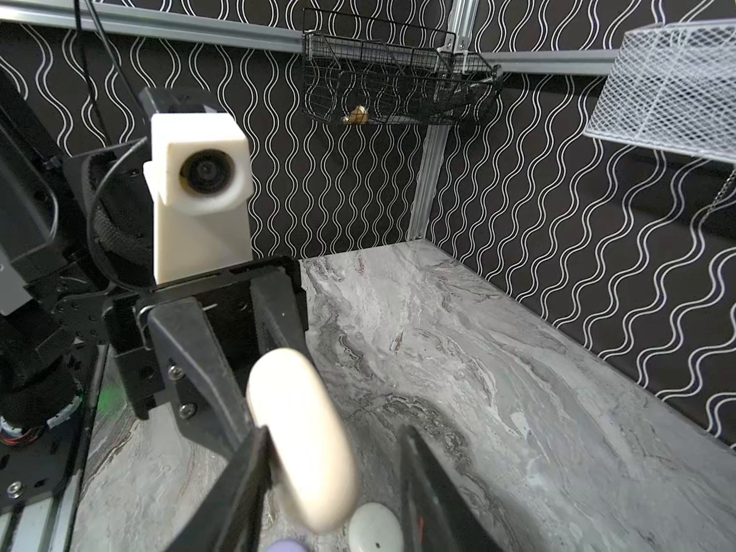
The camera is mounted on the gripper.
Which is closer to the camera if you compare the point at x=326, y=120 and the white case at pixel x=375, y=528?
Pretty sure it's the white case at pixel x=375, y=528.
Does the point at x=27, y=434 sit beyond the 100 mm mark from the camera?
yep
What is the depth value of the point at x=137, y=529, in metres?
Around 0.258 m.
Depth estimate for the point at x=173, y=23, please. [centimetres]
The point at x=173, y=23 sits about 42.1 cm away.
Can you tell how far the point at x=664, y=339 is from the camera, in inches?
That's 20.3 in.
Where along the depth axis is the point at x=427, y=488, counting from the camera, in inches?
The camera is 2.9 in from the point at x=427, y=488.
